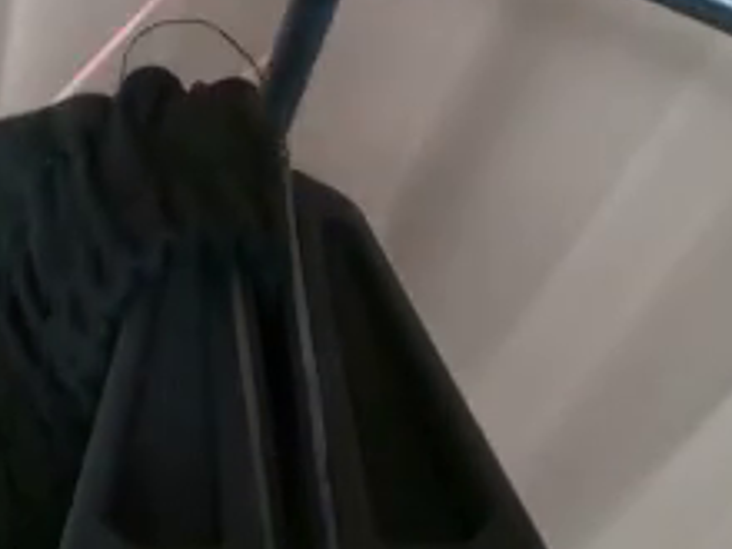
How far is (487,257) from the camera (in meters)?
0.849

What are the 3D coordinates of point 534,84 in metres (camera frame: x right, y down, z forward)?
(0.110, -0.128, 0.756)

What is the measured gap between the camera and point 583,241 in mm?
814

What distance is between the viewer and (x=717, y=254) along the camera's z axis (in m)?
0.802

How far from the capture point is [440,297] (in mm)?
880

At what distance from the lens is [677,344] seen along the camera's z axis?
2.805 feet

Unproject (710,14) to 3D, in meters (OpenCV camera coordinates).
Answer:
(0.119, -0.092, 0.405)

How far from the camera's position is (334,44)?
0.767 m

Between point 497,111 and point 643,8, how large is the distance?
123 mm

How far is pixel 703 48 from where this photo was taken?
70.7 centimetres

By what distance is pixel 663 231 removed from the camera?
80.1 cm

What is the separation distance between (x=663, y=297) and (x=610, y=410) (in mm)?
121

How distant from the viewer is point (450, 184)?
824 millimetres

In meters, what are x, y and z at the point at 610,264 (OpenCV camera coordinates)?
(0.172, -0.008, 0.824)

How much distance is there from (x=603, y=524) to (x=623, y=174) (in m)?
0.357
